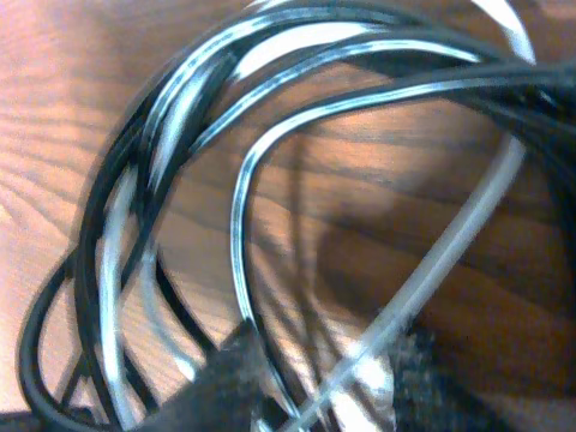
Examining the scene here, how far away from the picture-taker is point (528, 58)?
0.070 meters

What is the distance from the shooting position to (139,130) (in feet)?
0.379

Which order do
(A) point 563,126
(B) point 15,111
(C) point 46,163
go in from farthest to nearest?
(B) point 15,111, (C) point 46,163, (A) point 563,126

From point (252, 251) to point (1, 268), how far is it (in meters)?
0.245

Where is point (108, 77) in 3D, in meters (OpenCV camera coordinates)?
(-0.075, -0.059, 0.168)

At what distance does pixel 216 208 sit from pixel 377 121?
0.064m

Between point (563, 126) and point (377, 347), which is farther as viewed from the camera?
point (377, 347)

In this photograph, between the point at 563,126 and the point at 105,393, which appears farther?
the point at 105,393

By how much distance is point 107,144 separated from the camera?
0.570 feet

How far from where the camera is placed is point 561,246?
0.070 metres

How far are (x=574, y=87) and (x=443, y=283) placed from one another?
4.6 centimetres

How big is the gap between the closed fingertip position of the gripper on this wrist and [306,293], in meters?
0.021

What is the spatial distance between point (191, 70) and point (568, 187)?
0.096 metres

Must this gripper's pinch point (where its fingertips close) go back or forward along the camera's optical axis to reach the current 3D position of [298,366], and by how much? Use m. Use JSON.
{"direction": "forward", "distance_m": 0.021}

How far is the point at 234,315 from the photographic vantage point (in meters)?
0.132

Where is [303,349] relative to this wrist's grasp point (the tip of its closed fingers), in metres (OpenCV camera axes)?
(-0.002, 0.005, 0.020)

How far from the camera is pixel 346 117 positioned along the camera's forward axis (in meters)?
0.098

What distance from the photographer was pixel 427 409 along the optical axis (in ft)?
0.203

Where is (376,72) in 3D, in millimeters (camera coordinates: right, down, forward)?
(21, -34, 90)

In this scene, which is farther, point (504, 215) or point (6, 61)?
point (6, 61)

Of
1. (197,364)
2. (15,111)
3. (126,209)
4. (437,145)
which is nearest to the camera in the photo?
(437,145)

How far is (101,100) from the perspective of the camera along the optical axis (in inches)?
6.87

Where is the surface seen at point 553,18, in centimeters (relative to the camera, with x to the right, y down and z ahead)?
(4.9, -3.7, 6.8)

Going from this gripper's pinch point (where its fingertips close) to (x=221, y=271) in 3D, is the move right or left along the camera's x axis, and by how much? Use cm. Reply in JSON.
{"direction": "left", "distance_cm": 2.8}

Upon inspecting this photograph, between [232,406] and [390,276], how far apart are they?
4.7 cm

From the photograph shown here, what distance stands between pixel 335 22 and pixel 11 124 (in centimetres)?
23.5

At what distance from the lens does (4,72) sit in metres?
0.244
